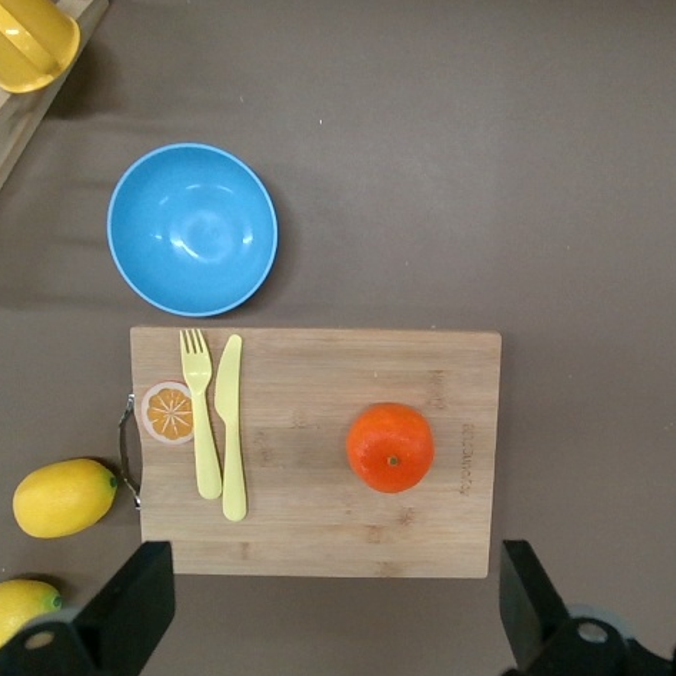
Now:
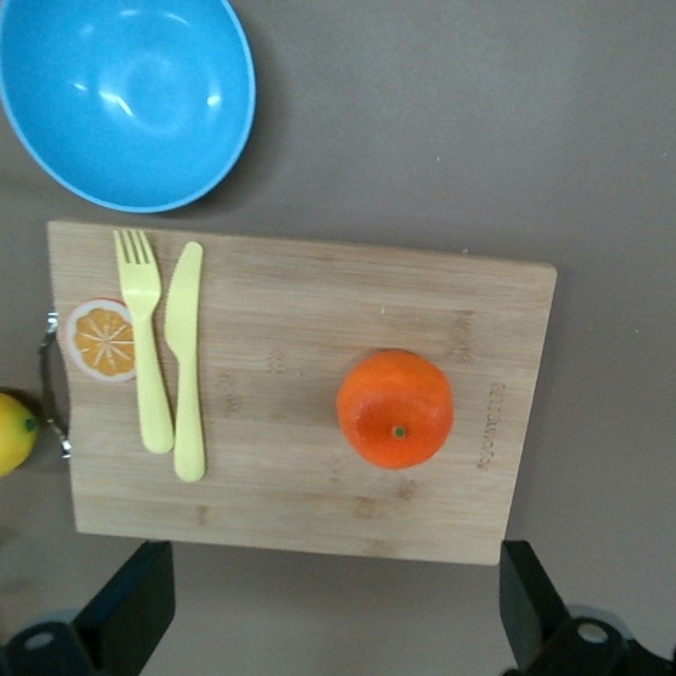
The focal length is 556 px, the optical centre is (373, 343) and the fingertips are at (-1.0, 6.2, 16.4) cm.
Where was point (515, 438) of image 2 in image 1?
[486, 466]
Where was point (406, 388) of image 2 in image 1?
[395, 428]
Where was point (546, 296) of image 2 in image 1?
[495, 355]
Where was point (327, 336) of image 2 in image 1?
[336, 397]
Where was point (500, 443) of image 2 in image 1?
[476, 472]
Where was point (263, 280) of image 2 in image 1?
[286, 359]
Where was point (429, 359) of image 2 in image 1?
[413, 408]
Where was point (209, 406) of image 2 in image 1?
[248, 458]
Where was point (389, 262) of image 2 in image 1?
[377, 338]
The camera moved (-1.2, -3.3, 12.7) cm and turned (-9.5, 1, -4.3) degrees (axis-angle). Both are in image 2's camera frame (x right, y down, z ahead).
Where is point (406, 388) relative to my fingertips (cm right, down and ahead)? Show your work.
In image 1: (395, 428)
Lens distortion: small
With the camera's turn undone = (395, 428) rotated by (9.5, -1, 4.3) degrees = (382, 336)
Parallax in y = 336 - 388 = -52 px
Pixels from centre = 336 - 343 = -7 px
Depth = (focal length * move down - pixels from centre * move ahead) / parallax = (556 * (-3.3) - (-7) * 12.7) / (-52) = (-1834.8 - (-88.9)) / (-52) = -1745.9 / (-52) = 33.6 cm
Right of the camera = (x - centre x) * depth / focal length = (406 - 373) * 33.6 / 556 = 2.0 cm
Down from the camera = (y - centre y) * depth / focal length = (388 - 343) * 33.6 / 556 = 2.7 cm
Offset = (right, down, depth) - fingertips = (2.0, 2.7, 33.6) - (-1.0, 6.2, 16.4) = (3.0, -3.5, 17.2) cm
If I closed now, would that point be between the fingertips? no
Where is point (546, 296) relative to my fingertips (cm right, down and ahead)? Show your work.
In image 1: (495, 355)
Lens distortion: small
With the camera's turn undone = (495, 355) rotated by (9.5, -1, 4.3) degrees = (488, 271)
Parallax in x = 488 - 546 = -58 px
Pixels from centre = 488 - 373 = 115 px
Depth = (focal length * move right - pixels from centre * move ahead) / parallax = (556 * (-1.2) - 115 * 12.7) / (-58) = (-667.2 - 1460.5) / (-58) = -2127.7 / (-58) = 36.7 cm
Right of the camera = (x - centre x) * depth / focal length = (546 - 373) * 36.7 / 556 = 11.4 cm
Down from the camera = (y - centre y) * depth / focal length = (296 - 343) * 36.7 / 556 = -3.1 cm
Offset = (right, down, depth) - fingertips = (11.4, -3.1, 36.7) - (-1.0, 6.2, 16.4) = (12.4, -9.3, 20.3) cm
If I closed now, would that point be between the fingertips? no
